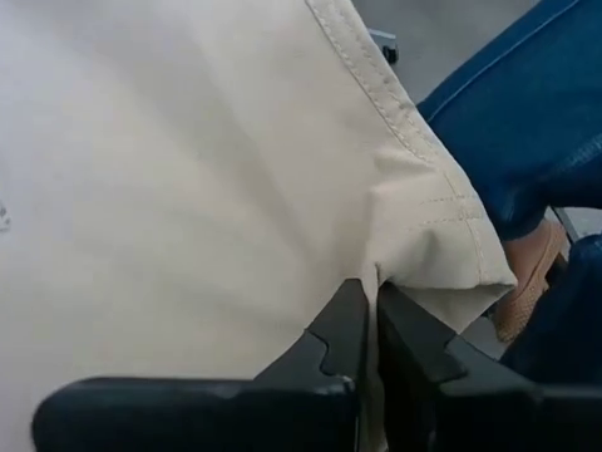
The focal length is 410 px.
[INFO] nearest to cam (the spot at pixel 430,111|the spot at pixel 553,91): spot at pixel 553,91
[INFO] distance camera to the spot at pixel 432,327 (cm): 7.5
[INFO] the spot at pixel 449,360 observed depth (cm): 6.3
[INFO] the spot at pixel 581,33 camera range (cm): 33.2
